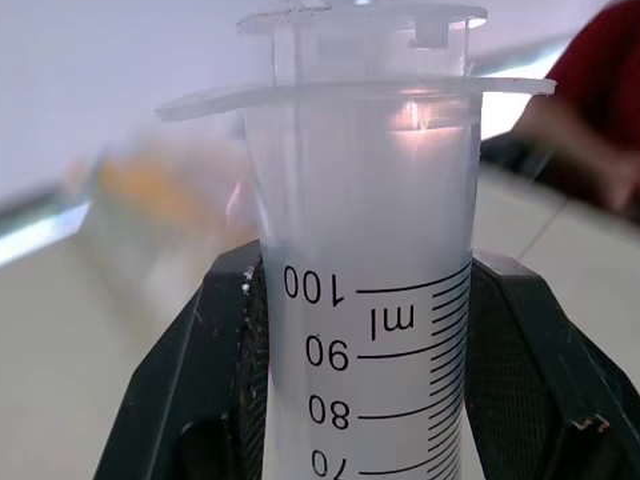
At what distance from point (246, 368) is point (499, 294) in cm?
3.8

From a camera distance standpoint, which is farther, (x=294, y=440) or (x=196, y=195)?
(x=196, y=195)

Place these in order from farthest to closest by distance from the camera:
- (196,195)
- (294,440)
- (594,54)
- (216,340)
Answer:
(594,54) > (196,195) > (294,440) > (216,340)

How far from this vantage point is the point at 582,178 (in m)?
0.91

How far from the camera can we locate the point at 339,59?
75 millimetres

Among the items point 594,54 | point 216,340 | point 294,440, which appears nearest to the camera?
point 216,340

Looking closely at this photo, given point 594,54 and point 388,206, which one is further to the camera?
point 594,54

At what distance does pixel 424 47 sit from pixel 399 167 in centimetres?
1.8

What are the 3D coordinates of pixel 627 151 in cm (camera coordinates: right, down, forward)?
(55.3, -16.0, 93.7)

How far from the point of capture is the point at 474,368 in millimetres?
87

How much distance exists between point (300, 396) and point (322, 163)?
0.04 metres

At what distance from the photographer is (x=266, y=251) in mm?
85

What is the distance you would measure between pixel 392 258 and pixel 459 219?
1.3cm

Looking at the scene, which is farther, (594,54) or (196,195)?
(594,54)

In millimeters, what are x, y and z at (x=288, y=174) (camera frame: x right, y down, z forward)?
(-5, -10, 77)

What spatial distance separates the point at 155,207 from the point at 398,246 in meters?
0.38

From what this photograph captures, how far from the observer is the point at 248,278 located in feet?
0.26

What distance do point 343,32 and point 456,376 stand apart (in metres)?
0.06

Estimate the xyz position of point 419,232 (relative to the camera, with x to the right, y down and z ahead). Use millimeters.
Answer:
(14, -1, 76)

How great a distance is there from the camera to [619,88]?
940 mm

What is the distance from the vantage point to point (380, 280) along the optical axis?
7.6cm

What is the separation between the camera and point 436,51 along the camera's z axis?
75 millimetres

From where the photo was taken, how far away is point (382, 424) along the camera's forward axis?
0.08 m
